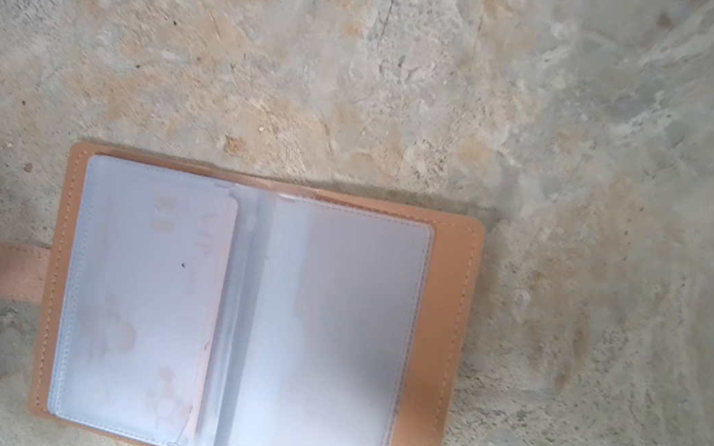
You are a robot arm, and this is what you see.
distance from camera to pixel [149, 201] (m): 0.169
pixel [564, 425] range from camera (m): 0.163
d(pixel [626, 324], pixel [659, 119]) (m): 0.067
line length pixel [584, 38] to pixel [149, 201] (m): 0.166
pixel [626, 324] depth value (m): 0.164
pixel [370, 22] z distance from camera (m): 0.178
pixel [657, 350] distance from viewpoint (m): 0.163
